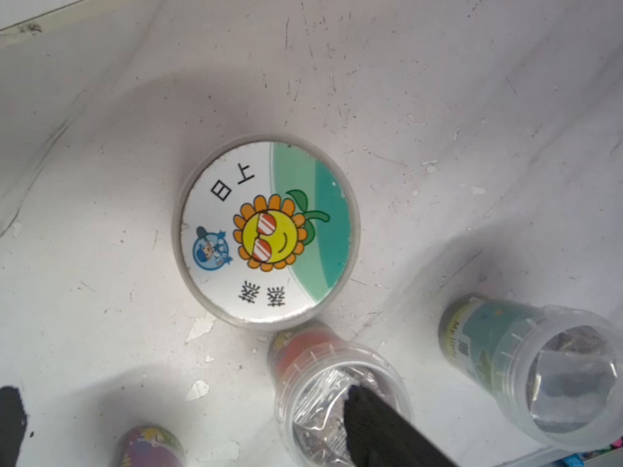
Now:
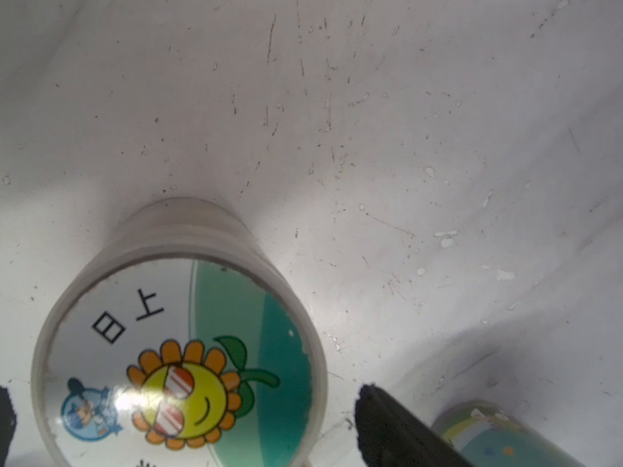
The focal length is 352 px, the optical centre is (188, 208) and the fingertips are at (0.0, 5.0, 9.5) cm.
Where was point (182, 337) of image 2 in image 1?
[266, 193]
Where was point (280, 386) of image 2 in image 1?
[330, 220]
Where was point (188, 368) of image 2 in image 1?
[271, 214]
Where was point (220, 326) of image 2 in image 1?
[289, 183]
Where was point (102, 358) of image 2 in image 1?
[218, 211]
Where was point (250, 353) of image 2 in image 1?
[310, 200]
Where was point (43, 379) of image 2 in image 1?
[180, 229]
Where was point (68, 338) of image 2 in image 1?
[195, 200]
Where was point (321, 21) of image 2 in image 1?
[320, 18]
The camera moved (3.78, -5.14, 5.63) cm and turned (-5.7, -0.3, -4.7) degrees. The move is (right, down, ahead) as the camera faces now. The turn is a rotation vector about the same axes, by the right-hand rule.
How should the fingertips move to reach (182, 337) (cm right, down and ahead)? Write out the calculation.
Same point in image 1: (266, 193)
Lens distortion: small
With the camera's turn undone = (266, 193) rotated by (5.7, 0.3, 4.7) degrees = (271, 164)
Shift in y = 164 - 337 = -173 px
Pixels from centre = 164 - 208 = -44 px
Depth = (focal length * move down - pixels from centre * move ahead) / shift = (352 * (-5.14) - (-44) * 5.63) / (-173) = (-1809.28 - (-247.72)) / (-173) = -1561.56 / (-173) = 9.0 cm
Right of the camera: about -0.1 cm
Down from the camera: about 3.1 cm
From the fingertips = (right, down, depth) - fingertips = (-0.1, 3.1, 9.0) - (0.0, 5.0, 9.5) = (-0.1, -1.9, -0.5) cm
Is that point where the fingertips would close? no
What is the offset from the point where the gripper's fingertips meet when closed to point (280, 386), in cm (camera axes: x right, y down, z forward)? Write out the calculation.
Same point in image 1: (330, 220)
Lens distortion: small
With the camera's turn undone = (330, 220) rotated by (5.7, 0.3, 4.7) degrees = (332, 197)
Shift in y = 197 - 386 = -189 px
Pixels from centre = 197 - 208 = -11 px
Depth = (focal length * move down - pixels from centre * move ahead) / shift = (352 * (-5.14) - (-11) * 5.63) / (-189) = (-1809.28 - (-61.93)) / (-189) = -1747.35 / (-189) = 9.2 cm
Right of the camera: about 2.4 cm
Down from the camera: about 4.4 cm
From the fingertips = (right, down, depth) - fingertips = (2.4, 4.4, 9.2) - (0.0, 5.0, 9.5) = (2.4, -0.6, -0.3) cm
Is that point where the fingertips would close? maybe
